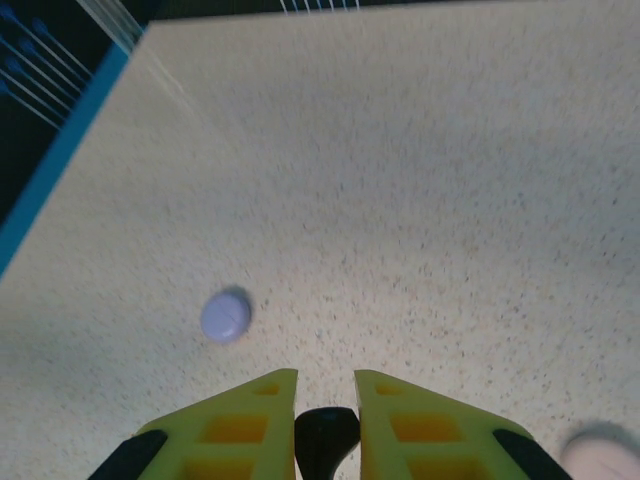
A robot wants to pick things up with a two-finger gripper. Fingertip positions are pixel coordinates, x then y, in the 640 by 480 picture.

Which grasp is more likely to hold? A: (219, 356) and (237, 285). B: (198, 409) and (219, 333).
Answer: A

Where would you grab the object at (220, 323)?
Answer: [[212, 352], [243, 287]]

